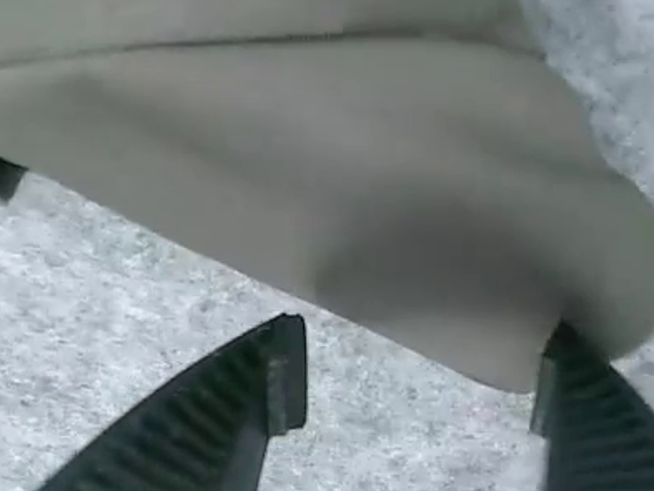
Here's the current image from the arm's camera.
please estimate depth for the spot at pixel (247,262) 0.150 metres
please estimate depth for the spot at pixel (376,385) 0.179 metres
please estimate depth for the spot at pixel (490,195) 0.126 metres
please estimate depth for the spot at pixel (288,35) 0.120 metres
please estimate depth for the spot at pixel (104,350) 0.183 metres
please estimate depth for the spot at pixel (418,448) 0.190 metres
